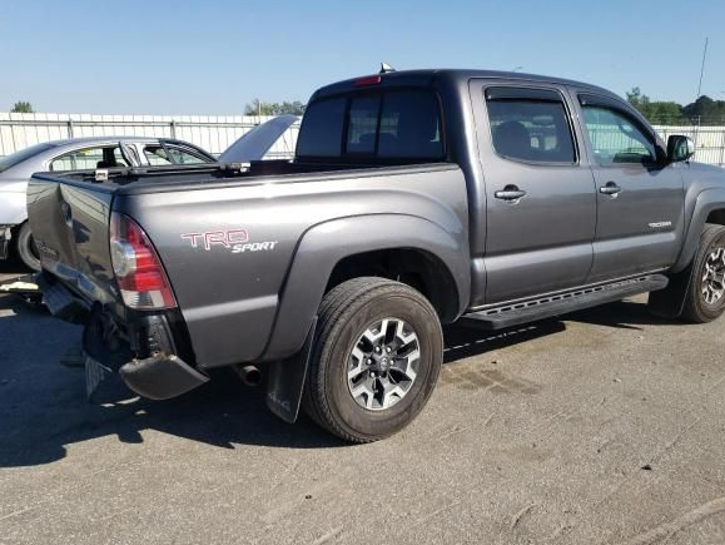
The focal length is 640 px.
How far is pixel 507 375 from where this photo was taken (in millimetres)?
4370

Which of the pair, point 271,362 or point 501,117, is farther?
point 501,117

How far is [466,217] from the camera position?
3737 millimetres

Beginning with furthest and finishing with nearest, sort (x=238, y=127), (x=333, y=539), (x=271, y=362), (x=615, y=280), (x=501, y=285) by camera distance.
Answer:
(x=238, y=127) > (x=615, y=280) > (x=501, y=285) > (x=271, y=362) > (x=333, y=539)

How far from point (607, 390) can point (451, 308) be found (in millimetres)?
1209

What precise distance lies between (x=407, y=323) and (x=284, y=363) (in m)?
0.70

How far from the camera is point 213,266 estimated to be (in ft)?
9.40

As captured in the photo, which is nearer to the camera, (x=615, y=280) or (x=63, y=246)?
(x=63, y=246)

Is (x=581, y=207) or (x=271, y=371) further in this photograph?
(x=581, y=207)

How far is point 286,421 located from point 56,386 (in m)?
1.79

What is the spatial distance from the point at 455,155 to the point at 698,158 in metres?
29.5

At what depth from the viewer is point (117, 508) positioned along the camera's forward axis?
287 cm

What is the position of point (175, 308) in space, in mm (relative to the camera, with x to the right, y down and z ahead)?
(-824, 160, 2839)

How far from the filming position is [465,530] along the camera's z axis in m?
2.65

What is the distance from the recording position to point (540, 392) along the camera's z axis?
4.07 metres

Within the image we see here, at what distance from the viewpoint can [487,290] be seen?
13.0 feet

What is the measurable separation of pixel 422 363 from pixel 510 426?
24.1 inches

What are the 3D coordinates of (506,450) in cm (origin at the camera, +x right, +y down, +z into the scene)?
(75, 93, 333)

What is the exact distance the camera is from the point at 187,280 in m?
2.82

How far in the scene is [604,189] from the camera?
446 cm

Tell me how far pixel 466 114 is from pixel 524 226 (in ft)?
2.57

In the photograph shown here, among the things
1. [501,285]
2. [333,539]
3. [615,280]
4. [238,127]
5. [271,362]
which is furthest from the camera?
[238,127]

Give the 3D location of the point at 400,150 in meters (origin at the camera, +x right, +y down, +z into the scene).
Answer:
(0.25, -0.80, 4.22)
